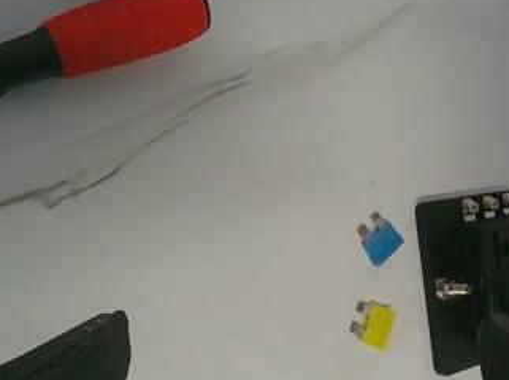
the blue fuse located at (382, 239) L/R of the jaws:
Right.
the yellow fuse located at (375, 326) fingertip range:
137 mm.
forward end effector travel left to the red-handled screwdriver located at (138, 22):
107 mm.
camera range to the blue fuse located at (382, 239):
284 mm.
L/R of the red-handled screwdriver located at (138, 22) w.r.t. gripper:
Left.
